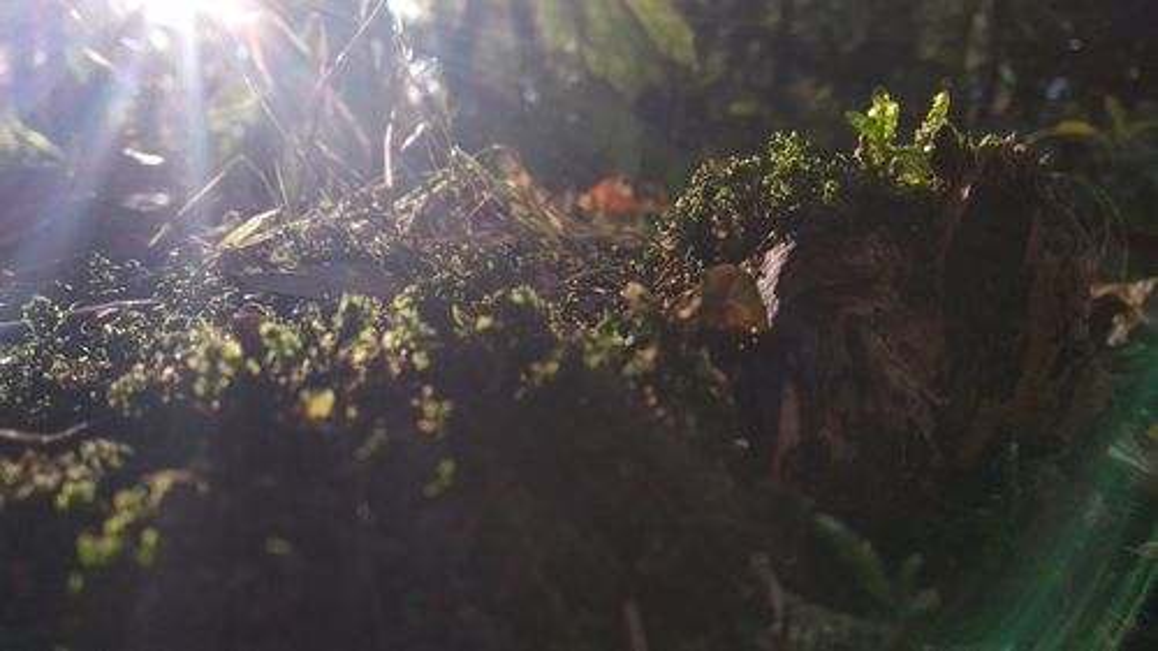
depth excess of the small green plant at (885,137) over the dead leaf at (723,302) (inches): 4
sensor-to-rotting log at (899,320) distance (inches): 27
depth reading for pixel (902,337) (inches): 27
pixel (584,455) observed depth (inches): 22
the dead leaf at (723,302)–pixel (584,455) distance (inches): 4
pixel (978,276) camera range (inches): 28
pixel (607,529) camera range (inches): 22
